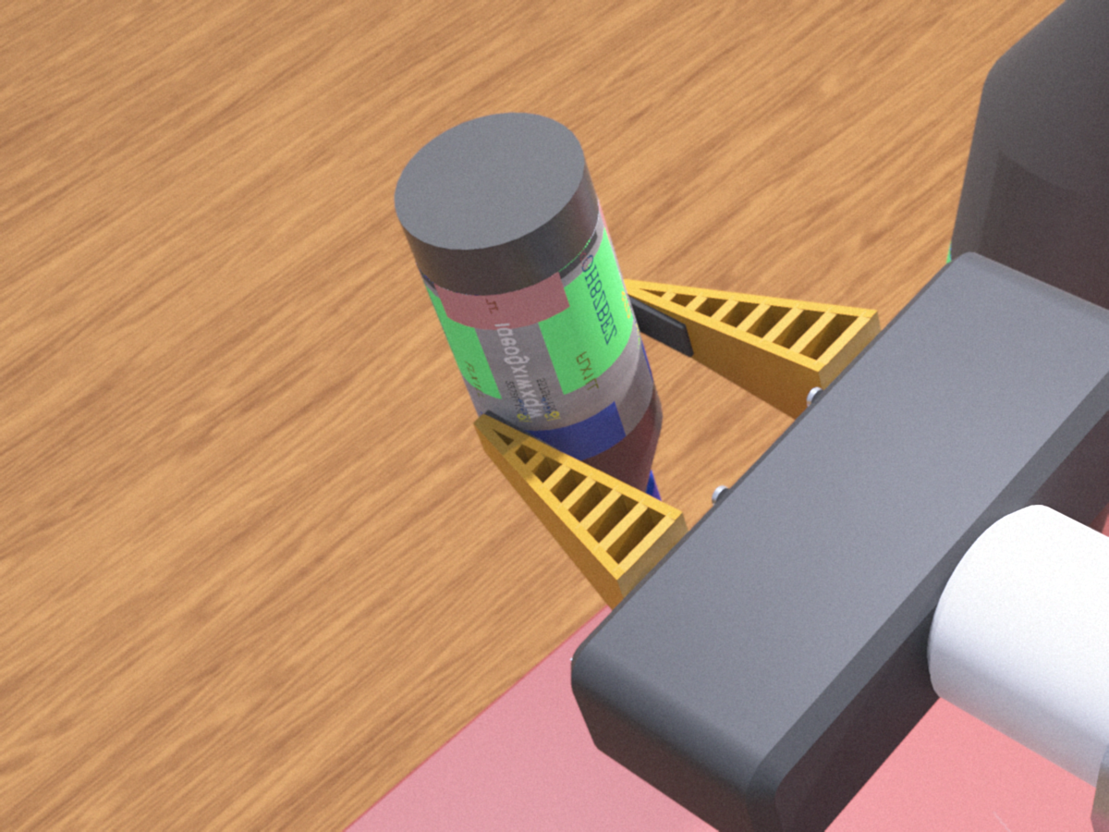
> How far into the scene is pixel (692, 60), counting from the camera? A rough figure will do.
7 ft
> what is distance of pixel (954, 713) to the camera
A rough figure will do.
3 ft
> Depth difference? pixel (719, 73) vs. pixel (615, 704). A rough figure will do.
6 ft
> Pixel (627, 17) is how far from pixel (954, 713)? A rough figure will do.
5 ft
